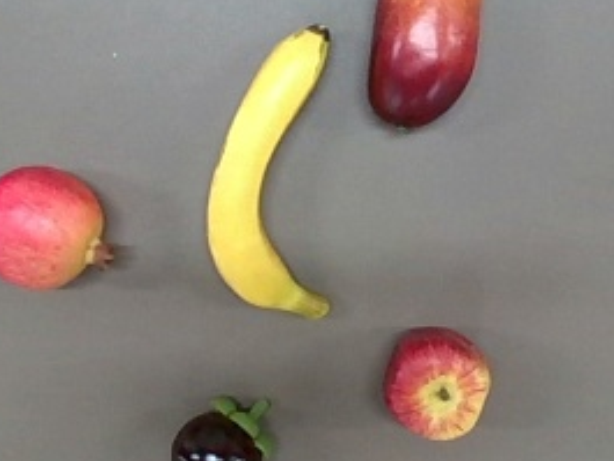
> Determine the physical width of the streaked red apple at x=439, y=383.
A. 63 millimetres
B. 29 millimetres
A. 63 millimetres
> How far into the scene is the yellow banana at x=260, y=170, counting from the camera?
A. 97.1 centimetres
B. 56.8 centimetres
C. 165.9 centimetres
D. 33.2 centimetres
B. 56.8 centimetres
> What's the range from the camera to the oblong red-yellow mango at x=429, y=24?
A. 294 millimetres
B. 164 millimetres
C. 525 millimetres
C. 525 millimetres
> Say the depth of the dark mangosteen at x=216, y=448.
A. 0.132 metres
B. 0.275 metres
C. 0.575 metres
C. 0.575 metres
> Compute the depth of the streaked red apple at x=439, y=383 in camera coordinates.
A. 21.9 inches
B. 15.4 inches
A. 21.9 inches
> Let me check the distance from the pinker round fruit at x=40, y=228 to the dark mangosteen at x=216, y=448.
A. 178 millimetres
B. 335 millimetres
A. 178 millimetres
